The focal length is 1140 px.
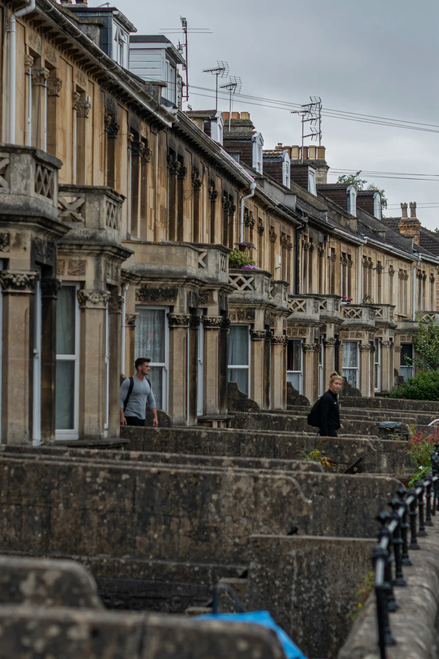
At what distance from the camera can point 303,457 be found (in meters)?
16.6

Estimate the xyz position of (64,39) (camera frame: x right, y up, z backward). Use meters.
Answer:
(-2.54, 4.76, -18.74)

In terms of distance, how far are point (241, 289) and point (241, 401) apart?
3170 millimetres

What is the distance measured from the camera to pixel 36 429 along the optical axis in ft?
48.0

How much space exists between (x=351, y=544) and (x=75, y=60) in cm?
1332

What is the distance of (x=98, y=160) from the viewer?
21093 mm

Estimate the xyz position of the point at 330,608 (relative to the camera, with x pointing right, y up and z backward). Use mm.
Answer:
(827, -2080, -8496)

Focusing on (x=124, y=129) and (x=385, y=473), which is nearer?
(x=385, y=473)

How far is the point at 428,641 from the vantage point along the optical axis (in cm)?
632

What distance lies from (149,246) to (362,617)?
54.2 feet

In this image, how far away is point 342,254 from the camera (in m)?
52.0

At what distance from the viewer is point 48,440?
49.1 feet

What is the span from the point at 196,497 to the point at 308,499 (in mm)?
1012

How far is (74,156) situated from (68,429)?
5330mm

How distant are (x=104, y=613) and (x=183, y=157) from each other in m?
23.3

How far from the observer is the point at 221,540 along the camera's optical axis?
9.94m

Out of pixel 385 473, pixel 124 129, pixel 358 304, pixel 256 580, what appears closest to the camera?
pixel 256 580

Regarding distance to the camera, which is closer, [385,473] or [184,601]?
[184,601]

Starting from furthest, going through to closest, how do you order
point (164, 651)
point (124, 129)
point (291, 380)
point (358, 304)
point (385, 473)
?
point (358, 304) > point (291, 380) > point (124, 129) > point (385, 473) > point (164, 651)

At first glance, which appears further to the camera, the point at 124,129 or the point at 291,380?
the point at 291,380

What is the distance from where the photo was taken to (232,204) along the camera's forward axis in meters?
33.2

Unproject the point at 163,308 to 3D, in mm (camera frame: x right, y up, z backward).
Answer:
(-1148, 424, -23182)

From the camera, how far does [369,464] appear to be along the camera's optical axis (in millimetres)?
17320
